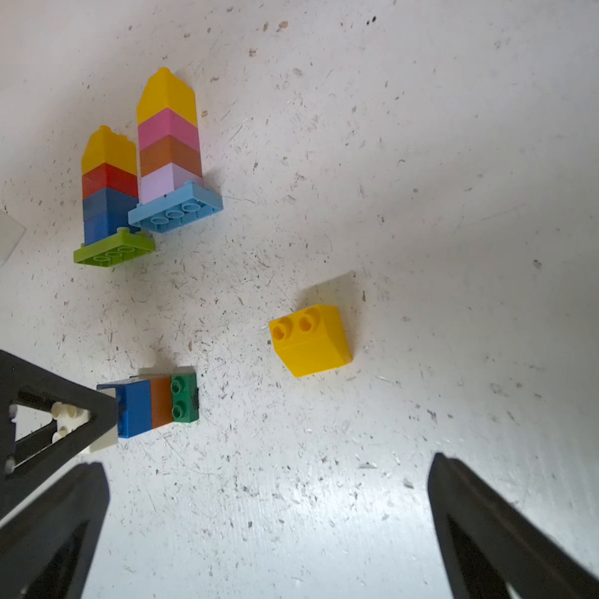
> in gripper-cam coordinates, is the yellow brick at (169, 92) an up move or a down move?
up
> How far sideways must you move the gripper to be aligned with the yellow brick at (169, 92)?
left 6.8 cm
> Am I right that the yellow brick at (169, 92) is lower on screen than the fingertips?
no
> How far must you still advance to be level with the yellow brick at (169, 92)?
21.2 cm
